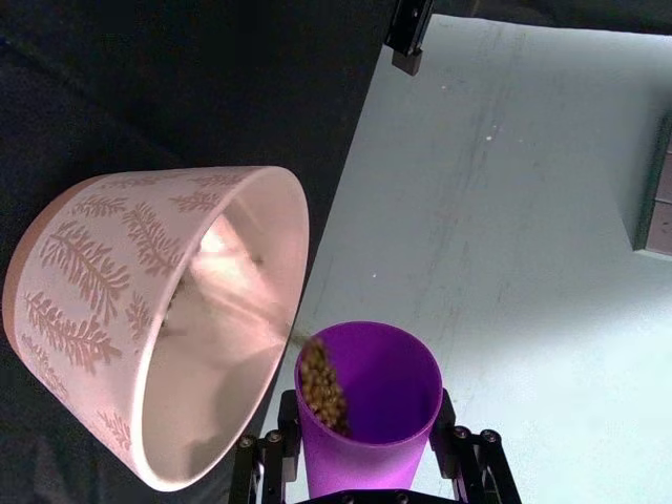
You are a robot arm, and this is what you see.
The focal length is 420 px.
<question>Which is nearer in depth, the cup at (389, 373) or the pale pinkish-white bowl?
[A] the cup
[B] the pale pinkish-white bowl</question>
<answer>[A] the cup</answer>
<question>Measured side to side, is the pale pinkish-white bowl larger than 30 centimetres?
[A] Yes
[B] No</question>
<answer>[B] No</answer>
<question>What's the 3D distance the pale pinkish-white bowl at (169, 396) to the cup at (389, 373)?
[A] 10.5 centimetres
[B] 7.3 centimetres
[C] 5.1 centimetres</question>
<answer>[A] 10.5 centimetres</answer>
